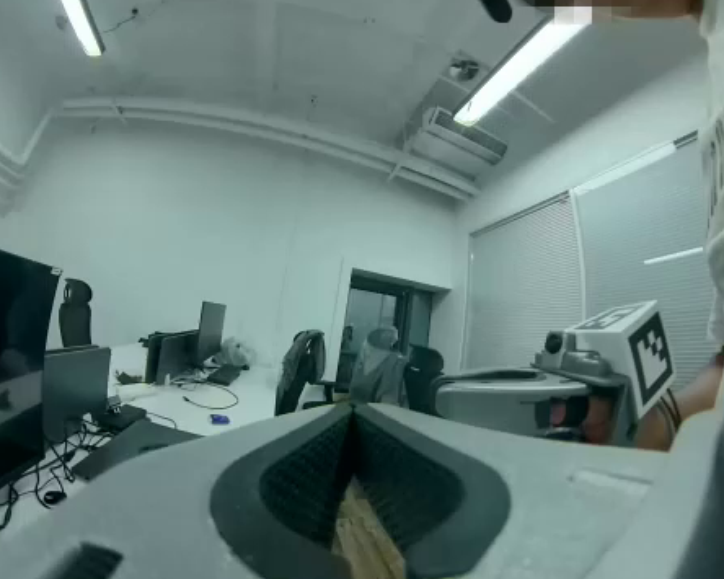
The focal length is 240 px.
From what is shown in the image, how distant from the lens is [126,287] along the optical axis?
1711mm

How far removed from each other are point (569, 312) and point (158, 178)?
370.9 centimetres

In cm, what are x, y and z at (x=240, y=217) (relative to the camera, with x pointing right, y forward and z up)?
(-113.6, 211.7, 67.3)

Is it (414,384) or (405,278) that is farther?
(405,278)

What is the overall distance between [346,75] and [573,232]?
2.342 m

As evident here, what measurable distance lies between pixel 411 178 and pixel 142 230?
2.707 metres

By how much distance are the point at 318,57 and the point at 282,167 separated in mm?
1104

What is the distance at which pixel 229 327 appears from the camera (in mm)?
1994

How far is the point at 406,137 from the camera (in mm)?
2379

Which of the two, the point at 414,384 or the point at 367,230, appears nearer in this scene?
the point at 414,384

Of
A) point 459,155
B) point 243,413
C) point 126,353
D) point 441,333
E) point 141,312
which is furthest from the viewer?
point 441,333

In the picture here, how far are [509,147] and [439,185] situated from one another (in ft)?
2.747

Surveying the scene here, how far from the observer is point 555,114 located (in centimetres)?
153.9

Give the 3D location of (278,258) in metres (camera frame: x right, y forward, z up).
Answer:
(-0.774, 2.195, 0.286)

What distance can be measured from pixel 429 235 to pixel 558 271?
1.440m

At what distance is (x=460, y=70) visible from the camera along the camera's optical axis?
134.0cm

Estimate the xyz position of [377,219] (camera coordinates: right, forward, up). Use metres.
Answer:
(0.167, 2.564, 0.745)

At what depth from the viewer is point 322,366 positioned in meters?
1.543

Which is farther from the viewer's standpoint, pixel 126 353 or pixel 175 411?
pixel 126 353

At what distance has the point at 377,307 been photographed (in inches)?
114.74

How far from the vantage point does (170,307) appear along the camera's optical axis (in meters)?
1.842

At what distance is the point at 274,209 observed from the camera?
2.228 metres

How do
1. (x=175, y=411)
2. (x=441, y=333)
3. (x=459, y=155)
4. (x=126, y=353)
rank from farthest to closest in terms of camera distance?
(x=441, y=333) > (x=459, y=155) > (x=126, y=353) > (x=175, y=411)
